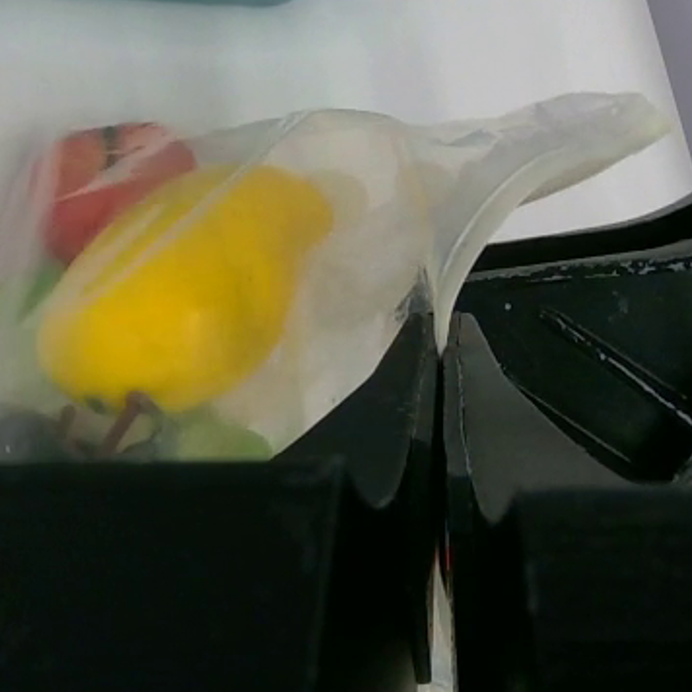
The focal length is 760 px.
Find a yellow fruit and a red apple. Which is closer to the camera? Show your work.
Yellow fruit: pixel (173, 304), depth ≈ 24.5 cm
Red apple: pixel (107, 168), depth ≈ 32.9 cm
Comparison: 24.5 < 32.9
Closer to the camera: yellow fruit
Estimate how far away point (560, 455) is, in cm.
8.1
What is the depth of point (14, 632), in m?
0.030
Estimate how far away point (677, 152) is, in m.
0.662
